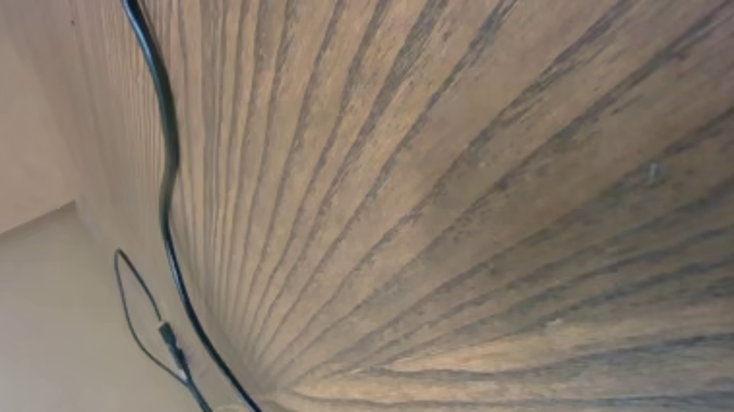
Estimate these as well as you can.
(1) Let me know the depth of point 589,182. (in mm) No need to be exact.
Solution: Roughly 84 millimeters from the viewpoint.
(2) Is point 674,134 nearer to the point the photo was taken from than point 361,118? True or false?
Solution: True
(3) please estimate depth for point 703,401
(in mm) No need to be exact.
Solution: Roughly 85 millimeters from the viewpoint.
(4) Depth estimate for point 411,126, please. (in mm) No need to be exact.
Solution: Looks like 112 millimeters.
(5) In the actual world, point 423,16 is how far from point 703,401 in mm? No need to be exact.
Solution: I get 68 millimeters.
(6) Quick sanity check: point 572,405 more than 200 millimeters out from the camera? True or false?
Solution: False
